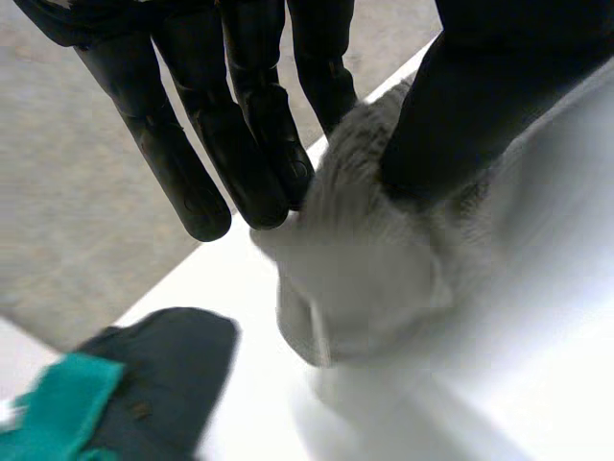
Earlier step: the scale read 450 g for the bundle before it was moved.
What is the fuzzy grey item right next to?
The black robot fingers
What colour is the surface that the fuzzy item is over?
White
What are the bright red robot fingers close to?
The fingers are black, not red; they're by a grey item.
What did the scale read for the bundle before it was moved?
450 g
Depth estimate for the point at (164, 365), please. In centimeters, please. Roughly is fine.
35cm.
